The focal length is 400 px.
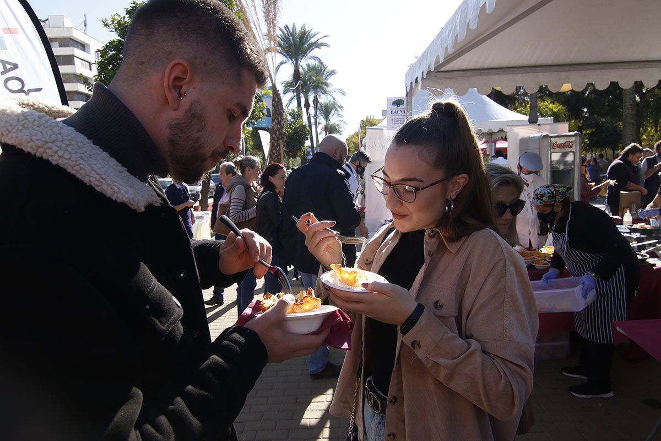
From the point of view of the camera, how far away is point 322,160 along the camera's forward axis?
5285 millimetres

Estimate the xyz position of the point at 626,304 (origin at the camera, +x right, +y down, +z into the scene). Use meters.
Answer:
(2.91, 0.83, 3.96)

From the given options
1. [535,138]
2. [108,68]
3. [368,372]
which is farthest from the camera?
[108,68]

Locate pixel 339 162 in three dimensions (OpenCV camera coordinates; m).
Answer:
(0.13, -0.81, 5.64)

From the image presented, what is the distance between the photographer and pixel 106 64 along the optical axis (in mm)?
10492

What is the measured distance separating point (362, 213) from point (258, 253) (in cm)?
1231

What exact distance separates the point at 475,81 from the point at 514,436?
21.5ft

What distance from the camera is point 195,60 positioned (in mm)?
1269

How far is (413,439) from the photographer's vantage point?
1.56 m

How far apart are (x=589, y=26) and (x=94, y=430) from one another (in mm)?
6748

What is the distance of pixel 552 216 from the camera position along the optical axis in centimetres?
411

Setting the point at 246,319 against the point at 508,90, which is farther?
the point at 508,90

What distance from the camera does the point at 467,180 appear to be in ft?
5.77

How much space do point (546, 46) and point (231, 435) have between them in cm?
690

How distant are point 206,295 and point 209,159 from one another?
7282mm

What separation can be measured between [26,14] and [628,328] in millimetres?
4736

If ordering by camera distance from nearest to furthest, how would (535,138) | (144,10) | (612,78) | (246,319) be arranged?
(144,10)
(246,319)
(612,78)
(535,138)

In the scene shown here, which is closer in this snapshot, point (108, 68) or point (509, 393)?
point (509, 393)

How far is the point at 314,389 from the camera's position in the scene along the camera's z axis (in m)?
4.51

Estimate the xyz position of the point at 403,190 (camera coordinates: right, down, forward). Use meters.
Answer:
(0.32, -0.13, 1.75)

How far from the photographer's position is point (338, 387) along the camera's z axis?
210cm

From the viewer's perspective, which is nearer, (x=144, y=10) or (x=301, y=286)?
(x=144, y=10)

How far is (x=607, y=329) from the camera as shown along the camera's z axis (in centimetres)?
395
